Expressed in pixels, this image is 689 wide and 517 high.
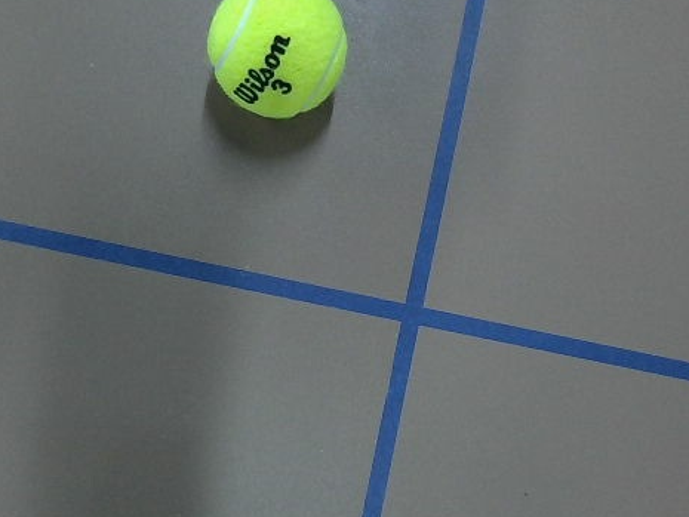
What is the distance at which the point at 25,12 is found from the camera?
361 millimetres

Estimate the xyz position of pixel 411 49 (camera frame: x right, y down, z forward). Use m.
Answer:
(0.037, -0.115, 0.380)

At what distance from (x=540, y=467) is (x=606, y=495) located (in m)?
0.040

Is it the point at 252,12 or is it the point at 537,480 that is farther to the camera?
the point at 537,480

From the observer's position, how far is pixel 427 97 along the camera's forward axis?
0.380 metres

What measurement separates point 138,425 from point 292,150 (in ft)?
0.552

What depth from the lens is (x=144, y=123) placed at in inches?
14.38

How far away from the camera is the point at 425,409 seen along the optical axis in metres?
0.372

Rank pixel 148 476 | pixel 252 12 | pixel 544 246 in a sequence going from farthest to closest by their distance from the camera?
pixel 544 246 → pixel 148 476 → pixel 252 12

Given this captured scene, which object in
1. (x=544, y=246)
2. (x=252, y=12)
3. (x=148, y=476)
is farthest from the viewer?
(x=544, y=246)

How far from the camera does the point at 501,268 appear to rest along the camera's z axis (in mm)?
380

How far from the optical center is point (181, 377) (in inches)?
14.22

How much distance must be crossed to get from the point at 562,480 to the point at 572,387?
2.00 inches

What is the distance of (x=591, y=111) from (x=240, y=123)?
19.5 centimetres

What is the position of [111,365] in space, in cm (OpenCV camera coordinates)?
(-12.3, 5.6, 35.8)

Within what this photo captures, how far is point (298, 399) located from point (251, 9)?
197 millimetres

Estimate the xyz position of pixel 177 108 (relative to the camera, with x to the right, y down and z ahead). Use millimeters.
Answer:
(-90, -81, 367)

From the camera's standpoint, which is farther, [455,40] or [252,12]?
[455,40]

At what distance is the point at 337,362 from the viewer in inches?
14.53

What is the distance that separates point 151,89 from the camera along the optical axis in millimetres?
367

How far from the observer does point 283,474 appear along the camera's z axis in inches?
14.32

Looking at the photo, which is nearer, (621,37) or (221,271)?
(221,271)

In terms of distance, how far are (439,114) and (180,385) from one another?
0.203 meters
